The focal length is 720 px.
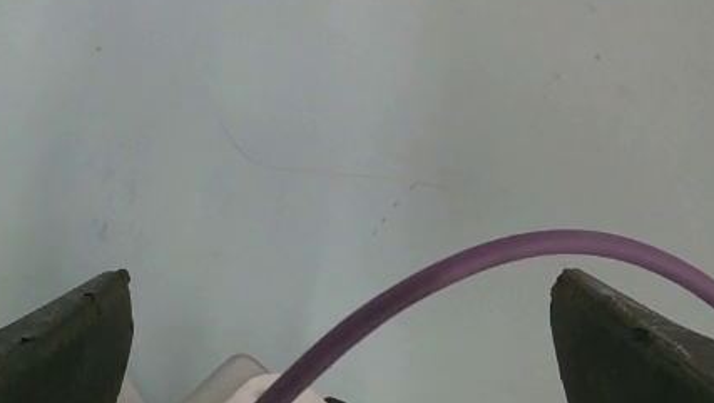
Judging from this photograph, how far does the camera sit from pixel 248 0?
0.520m

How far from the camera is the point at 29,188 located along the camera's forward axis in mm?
429

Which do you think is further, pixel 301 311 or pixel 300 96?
pixel 300 96

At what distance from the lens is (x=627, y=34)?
24.12 inches

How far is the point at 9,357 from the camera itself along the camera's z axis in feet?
0.314

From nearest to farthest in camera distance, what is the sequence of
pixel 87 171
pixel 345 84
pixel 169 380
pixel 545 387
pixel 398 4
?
pixel 169 380 < pixel 87 171 < pixel 545 387 < pixel 345 84 < pixel 398 4

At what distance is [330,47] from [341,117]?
5.7cm

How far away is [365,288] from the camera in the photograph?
1.523ft

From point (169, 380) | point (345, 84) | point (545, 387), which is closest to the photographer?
point (169, 380)

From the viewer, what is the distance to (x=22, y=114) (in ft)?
1.458

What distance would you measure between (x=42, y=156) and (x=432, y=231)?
0.255 metres

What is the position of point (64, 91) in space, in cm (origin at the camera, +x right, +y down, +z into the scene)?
(-18.8, -7.1, 45.7)

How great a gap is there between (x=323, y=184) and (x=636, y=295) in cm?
23.9

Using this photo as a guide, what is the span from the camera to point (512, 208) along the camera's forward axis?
0.517 m

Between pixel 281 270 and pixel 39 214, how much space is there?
14.9cm

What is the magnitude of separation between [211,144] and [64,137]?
3.59 inches

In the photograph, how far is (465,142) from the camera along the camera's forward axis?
1.727 ft

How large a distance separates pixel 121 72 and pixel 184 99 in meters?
0.045

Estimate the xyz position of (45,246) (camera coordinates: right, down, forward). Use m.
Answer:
(-0.183, 0.026, 0.420)

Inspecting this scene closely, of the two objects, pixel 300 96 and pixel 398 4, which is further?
pixel 398 4

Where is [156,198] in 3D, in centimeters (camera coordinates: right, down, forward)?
(-12.6, -0.2, 44.9)

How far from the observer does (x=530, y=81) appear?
56.4cm
